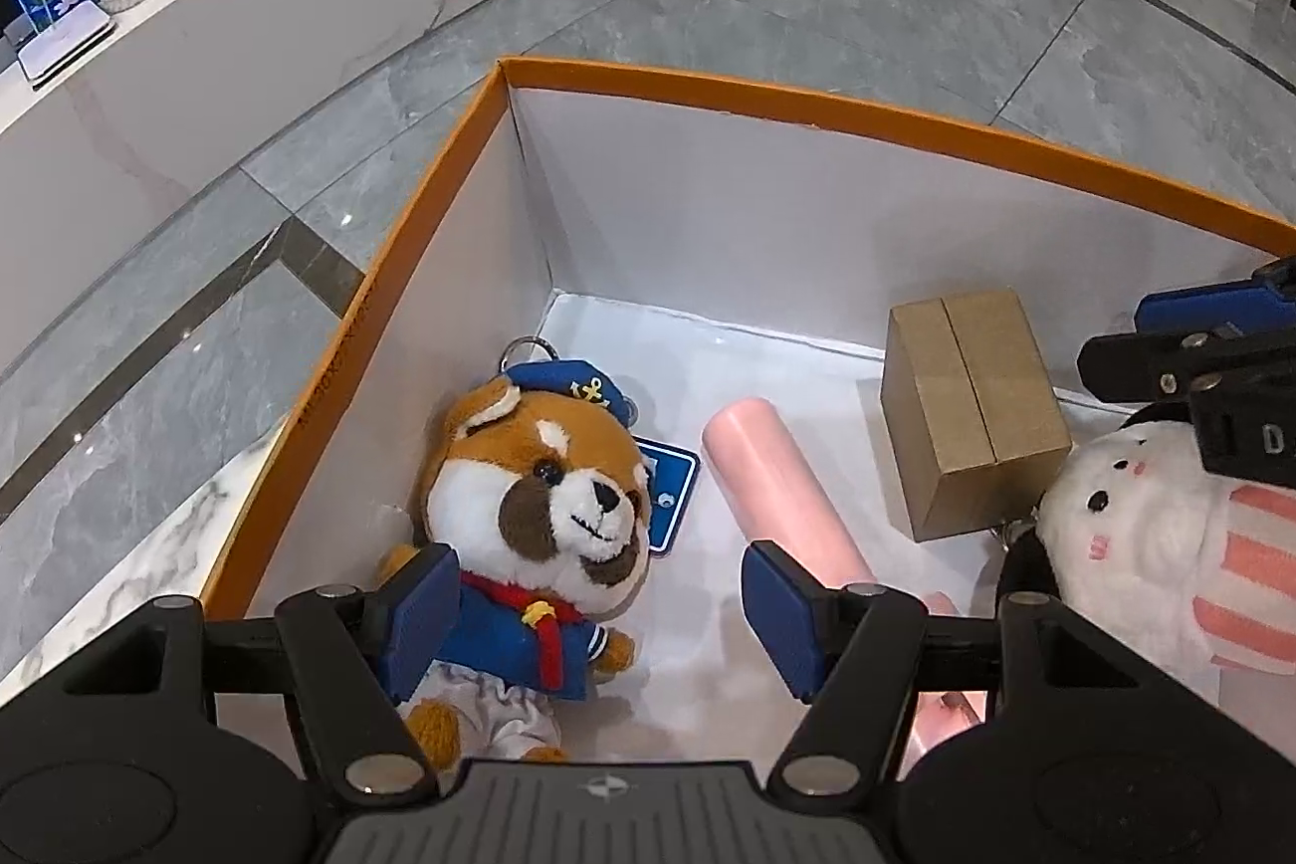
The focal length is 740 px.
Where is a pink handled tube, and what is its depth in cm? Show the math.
Position in the image: (775, 496)
Opposite edges: (740, 529), (819, 483)
Size in pixels = √((819 − 740)² + (529 − 483)²) = 91 px
True size ≈ 2.8 cm
Depth = focal length × true size ÷ size in pixels = 740 × 2.8 ÷ 91 = 22.8 cm
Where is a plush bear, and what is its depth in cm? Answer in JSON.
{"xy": [532, 487], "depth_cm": 19.1}
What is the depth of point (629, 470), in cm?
21.0
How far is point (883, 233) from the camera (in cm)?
21.7
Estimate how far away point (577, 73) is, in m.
0.20
